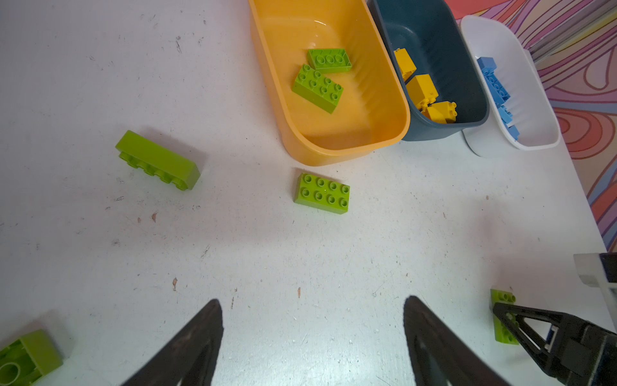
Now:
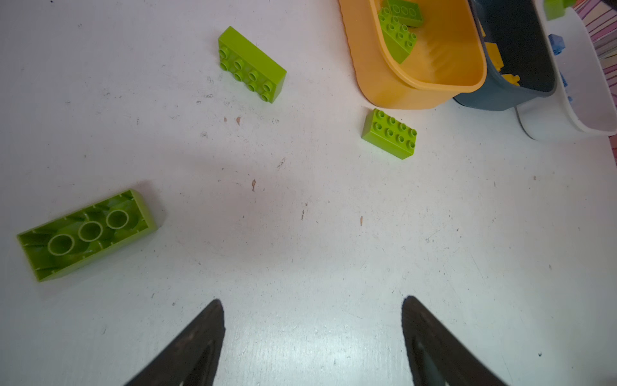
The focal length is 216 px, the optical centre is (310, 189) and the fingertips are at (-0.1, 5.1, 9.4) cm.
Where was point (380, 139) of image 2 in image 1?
[311, 203]
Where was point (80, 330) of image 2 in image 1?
out of view
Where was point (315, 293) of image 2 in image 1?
out of view
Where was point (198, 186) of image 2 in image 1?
[111, 300]
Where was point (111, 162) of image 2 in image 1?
[6, 300]
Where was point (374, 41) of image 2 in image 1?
[283, 116]
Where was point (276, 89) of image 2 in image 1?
[187, 181]
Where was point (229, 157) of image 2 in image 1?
[146, 260]
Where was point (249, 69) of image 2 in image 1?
[153, 170]
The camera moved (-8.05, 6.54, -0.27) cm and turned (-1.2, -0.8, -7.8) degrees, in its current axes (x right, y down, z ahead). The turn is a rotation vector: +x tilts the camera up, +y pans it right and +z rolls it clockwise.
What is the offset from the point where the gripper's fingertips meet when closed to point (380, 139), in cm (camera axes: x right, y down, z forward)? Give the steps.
Same point in image 1: (311, 203)
Lens distortion: small
Corrected for the turn = (311, 203) rotated by (1.2, 0.8, 7.8) degrees = (312, 199)
Disparity in x = 312 - 380 = -68 px
Pixels from centre = 312 - 310 = 2 px
Depth = (focal length * move right - pixels from centre * move ahead) / disparity = (216 * (-8.05) - 2 * (-0.27)) / (-68) = (-1738.8 - (-0.54)) / (-68) = -1738.26 / (-68) = 25.6 cm
Right of the camera: about 8.3 cm
Down from the camera: about -5.5 cm
From the fingertips = (right, down, depth) - fingertips = (8.3, -5.5, 25.6) - (-0.1, 5.1, 9.4) = (8.4, -10.6, 16.2) cm
Between the fingers? no
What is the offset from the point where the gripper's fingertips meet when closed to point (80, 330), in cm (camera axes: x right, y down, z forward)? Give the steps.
Same point in image 1: out of view, so can't triangulate
Estimated depth: about 15.2 cm
Right of the camera: about -16.3 cm
Down from the camera: about 9.3 cm
From the fingertips = (right, down, depth) - fingertips = (-16.3, 9.3, 15.2) - (-0.1, 5.1, 9.4) = (-16.2, 4.2, 5.8) cm
Between the fingers? no
